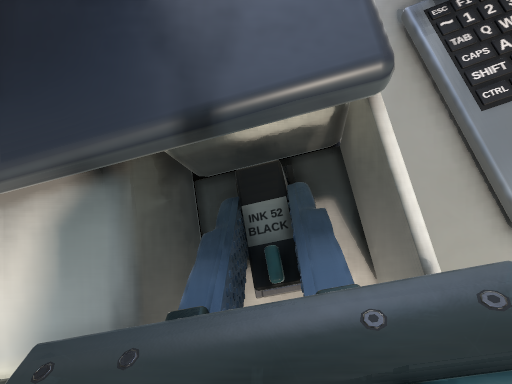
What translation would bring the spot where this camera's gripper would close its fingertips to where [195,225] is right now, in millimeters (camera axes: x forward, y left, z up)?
(34, 45, -14)

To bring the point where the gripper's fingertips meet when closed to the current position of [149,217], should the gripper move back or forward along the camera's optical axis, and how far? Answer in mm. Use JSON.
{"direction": "back", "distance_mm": 19}

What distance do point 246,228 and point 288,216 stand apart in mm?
21

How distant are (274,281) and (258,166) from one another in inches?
2.20

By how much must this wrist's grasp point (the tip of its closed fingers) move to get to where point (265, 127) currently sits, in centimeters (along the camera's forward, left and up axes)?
(-0.6, 0.1, 4.0)

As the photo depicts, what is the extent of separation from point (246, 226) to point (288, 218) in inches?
0.80

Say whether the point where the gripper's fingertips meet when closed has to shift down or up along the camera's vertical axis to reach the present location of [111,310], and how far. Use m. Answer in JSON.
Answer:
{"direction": "down", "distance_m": 0.036}

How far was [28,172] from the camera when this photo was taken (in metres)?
0.103

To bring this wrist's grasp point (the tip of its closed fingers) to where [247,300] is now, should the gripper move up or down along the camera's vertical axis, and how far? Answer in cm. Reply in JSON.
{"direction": "down", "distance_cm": 5.8}

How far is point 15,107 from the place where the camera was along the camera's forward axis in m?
0.106

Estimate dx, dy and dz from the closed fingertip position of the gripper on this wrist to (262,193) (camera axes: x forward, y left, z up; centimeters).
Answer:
(-1.0, 0.3, 0.7)

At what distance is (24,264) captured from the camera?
0.117m

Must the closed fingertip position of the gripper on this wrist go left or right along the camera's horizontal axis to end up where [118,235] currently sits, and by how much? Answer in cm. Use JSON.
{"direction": "left", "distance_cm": 6.0}

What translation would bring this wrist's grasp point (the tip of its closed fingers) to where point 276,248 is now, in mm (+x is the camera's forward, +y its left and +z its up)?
(-26, -3, -17)

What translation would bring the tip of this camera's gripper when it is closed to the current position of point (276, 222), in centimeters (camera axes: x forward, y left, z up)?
(-1.6, -0.4, -0.7)

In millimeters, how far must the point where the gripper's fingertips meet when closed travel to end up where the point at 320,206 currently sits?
45

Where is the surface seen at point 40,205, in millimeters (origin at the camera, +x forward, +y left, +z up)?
(122, 90, -6)

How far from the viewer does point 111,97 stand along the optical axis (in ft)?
0.324

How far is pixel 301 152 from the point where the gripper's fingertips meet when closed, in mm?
54

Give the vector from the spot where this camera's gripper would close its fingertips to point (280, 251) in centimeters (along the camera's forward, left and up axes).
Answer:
(-1.9, -0.5, -1.9)
